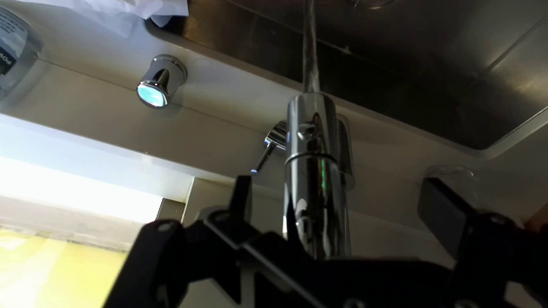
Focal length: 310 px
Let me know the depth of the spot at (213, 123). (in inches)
18.5 inches

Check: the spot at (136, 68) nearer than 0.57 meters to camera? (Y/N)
Y

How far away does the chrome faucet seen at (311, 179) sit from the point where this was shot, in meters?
0.155 meters

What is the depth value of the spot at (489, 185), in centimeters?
57.5 centimeters

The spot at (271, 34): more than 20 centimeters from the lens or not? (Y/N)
Y

